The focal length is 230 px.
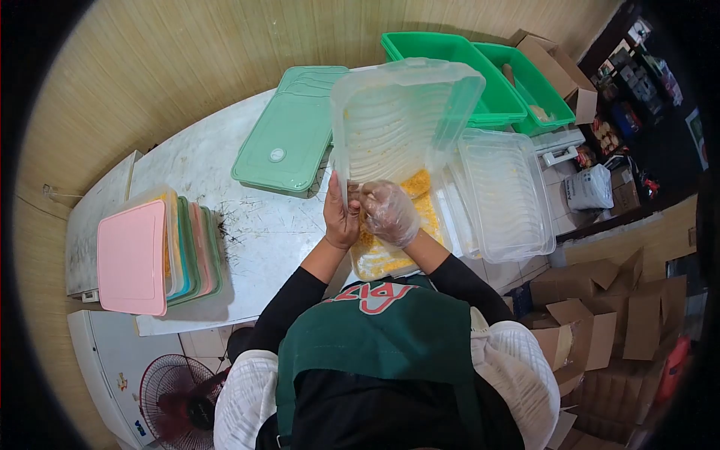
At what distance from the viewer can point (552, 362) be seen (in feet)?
1.972

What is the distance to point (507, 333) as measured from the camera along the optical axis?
23.7 centimetres

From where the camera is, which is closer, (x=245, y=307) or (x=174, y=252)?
(x=174, y=252)

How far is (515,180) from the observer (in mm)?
471

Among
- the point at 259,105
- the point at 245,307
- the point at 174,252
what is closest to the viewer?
the point at 174,252

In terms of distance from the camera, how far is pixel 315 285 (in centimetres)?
40.5

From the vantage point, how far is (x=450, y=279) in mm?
384

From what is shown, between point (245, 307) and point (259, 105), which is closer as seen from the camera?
point (245, 307)

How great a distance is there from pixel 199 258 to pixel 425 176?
51.6cm

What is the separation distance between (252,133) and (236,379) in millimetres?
553

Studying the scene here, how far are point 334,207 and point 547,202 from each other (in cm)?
50.3

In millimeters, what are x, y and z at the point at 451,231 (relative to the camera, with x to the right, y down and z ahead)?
(206, 9, 518)

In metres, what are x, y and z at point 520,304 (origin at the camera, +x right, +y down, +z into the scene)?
(1.120, 0.552, 1.302)

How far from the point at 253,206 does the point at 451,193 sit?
0.485m

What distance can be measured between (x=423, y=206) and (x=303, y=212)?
27.8 cm

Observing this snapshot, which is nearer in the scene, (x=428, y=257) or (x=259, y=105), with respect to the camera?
(x=428, y=257)

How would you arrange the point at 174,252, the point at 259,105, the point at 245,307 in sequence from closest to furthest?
the point at 174,252 → the point at 245,307 → the point at 259,105

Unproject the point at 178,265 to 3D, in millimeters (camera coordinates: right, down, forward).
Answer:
(-328, 68, 303)

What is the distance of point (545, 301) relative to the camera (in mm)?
1094

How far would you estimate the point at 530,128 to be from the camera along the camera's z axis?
531 millimetres

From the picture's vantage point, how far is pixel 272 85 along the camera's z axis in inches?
28.11

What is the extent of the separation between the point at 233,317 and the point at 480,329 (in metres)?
0.510

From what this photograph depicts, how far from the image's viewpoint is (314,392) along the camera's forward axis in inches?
5.85
